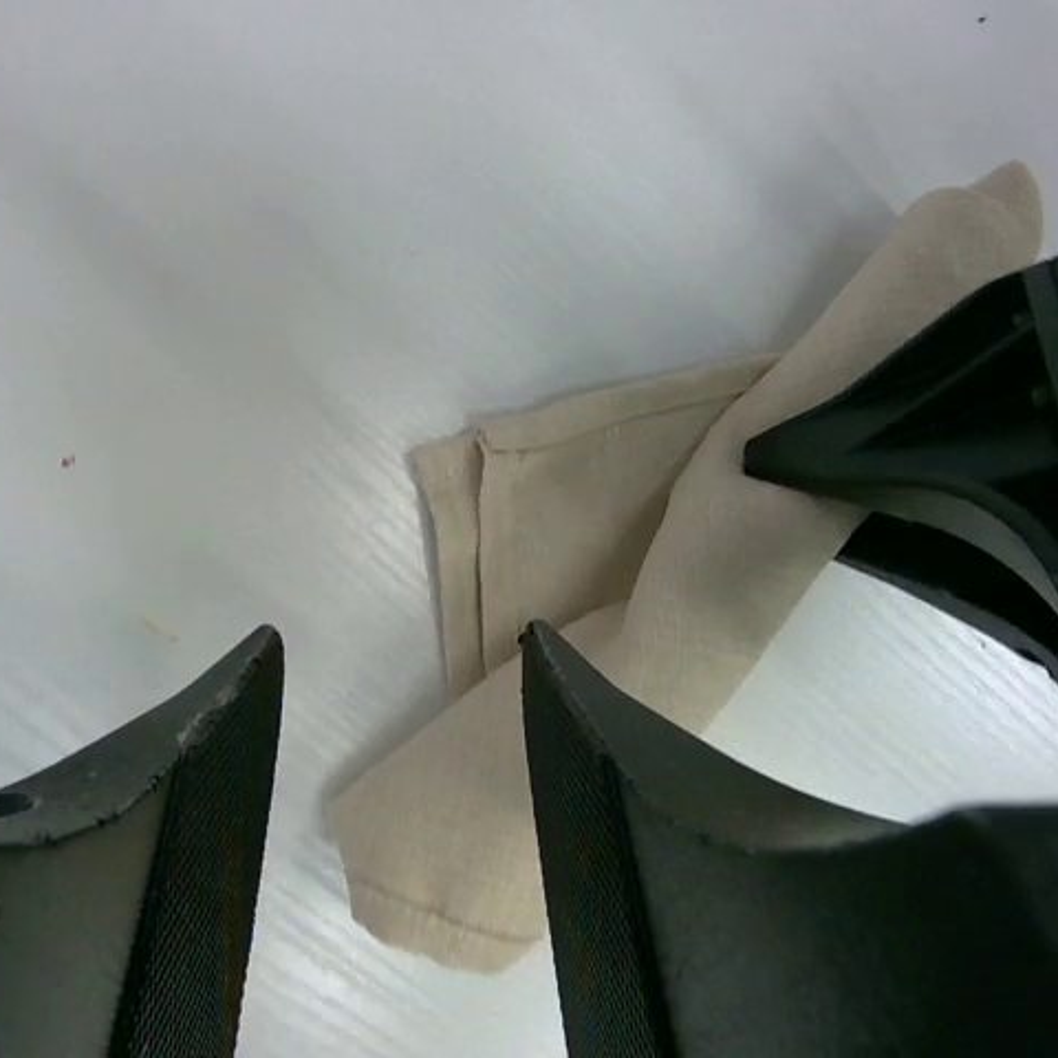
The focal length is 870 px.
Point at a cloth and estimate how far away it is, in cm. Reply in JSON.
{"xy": [600, 512], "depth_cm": 24.9}
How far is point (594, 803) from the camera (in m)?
0.09
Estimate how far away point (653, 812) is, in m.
0.07
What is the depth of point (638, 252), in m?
0.26
